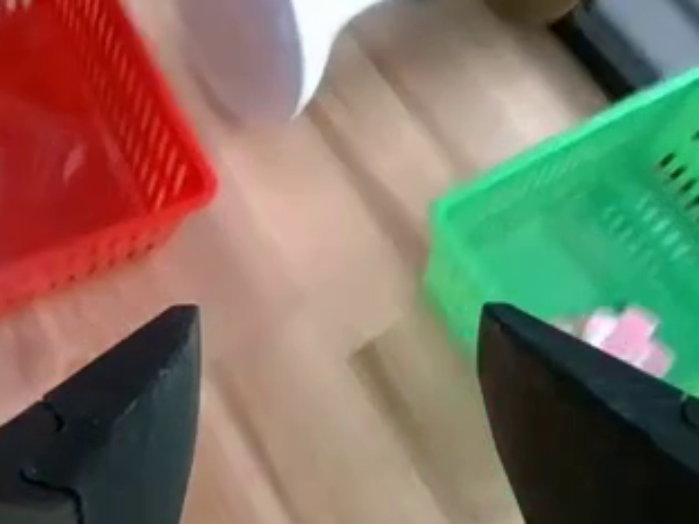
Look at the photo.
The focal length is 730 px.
(1) Depth of point (405, 270) from the viewer?
Solution: 298 mm.
(2) Depth of point (232, 235) from the viewer?
Solution: 285 mm.
(3) Depth of point (425, 417) from the viewer?
Solution: 275 mm.
